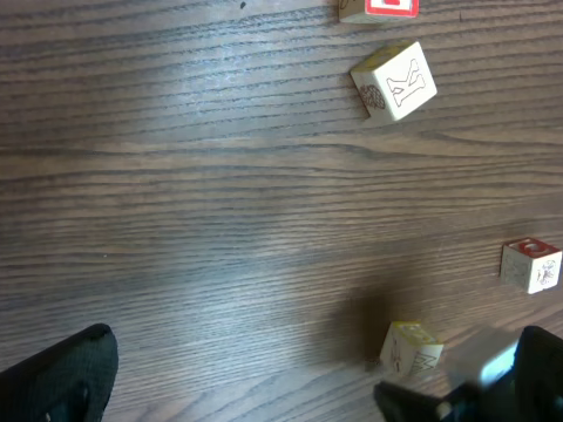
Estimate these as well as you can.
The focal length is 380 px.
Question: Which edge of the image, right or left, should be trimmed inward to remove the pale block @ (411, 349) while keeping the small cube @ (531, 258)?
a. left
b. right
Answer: a

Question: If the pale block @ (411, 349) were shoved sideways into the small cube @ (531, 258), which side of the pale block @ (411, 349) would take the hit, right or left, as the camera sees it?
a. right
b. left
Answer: a

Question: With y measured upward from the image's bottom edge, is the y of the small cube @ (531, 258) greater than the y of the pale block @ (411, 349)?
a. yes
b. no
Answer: a

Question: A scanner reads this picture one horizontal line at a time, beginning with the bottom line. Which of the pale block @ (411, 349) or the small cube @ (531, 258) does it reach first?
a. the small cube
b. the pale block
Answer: b

